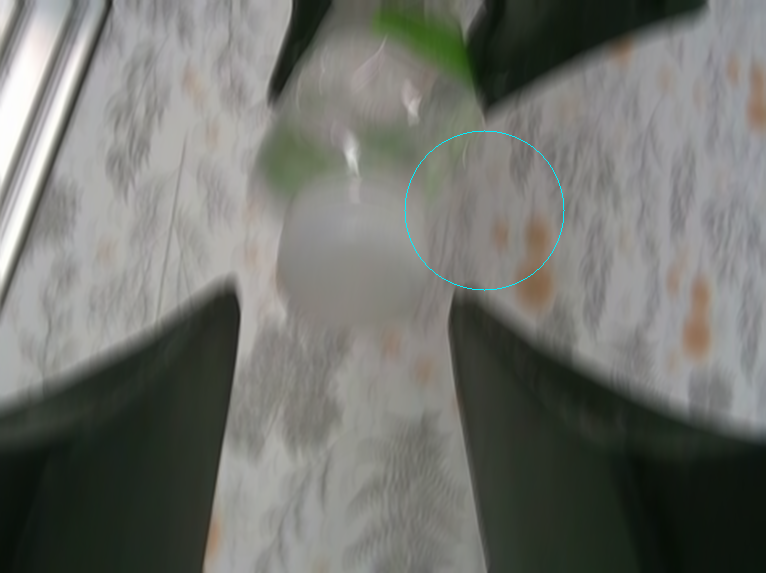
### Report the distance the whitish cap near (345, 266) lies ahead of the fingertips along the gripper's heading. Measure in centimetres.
0.6 cm

